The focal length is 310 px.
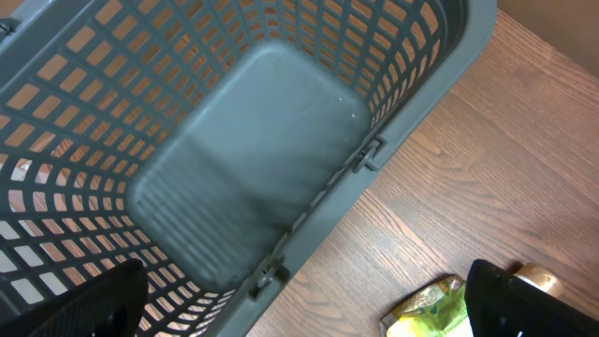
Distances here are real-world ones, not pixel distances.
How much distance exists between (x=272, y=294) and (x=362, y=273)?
293 millimetres

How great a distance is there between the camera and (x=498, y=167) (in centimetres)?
46.0

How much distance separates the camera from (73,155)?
357 millimetres

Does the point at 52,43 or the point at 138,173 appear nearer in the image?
the point at 52,43

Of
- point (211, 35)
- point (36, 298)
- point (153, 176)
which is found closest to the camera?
point (36, 298)

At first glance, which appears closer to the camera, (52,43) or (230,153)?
(52,43)

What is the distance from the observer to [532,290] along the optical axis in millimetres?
72

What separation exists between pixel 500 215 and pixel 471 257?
77 mm

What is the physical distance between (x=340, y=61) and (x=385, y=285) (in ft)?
1.07

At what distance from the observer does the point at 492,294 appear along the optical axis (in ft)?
0.26

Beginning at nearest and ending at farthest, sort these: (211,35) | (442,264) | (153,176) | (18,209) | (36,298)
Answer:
(36,298) → (18,209) → (211,35) → (442,264) → (153,176)

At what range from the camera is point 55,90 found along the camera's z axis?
28.8 centimetres

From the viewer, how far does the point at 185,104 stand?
450mm

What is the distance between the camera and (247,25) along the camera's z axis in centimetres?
43.5

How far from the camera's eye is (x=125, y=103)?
1.235ft

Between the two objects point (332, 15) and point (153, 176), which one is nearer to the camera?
point (332, 15)

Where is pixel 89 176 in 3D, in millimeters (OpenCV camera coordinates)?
(-271, 9, 386)

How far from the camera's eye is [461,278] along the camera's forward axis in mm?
427

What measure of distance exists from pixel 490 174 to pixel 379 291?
0.24 metres

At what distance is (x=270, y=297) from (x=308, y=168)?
0.29 metres

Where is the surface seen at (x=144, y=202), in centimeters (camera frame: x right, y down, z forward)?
(-24.0, 5.1, 46.4)

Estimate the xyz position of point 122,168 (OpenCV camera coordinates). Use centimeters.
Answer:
(-25.6, -0.1, 43.2)

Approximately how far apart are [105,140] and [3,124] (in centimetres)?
11.0
